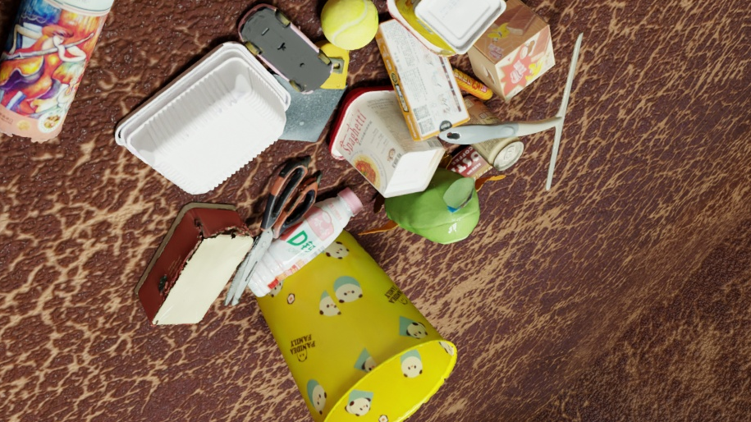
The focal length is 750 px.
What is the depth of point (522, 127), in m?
1.007
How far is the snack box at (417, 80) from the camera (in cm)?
93.6
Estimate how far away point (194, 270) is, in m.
0.940
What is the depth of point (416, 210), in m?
1.030
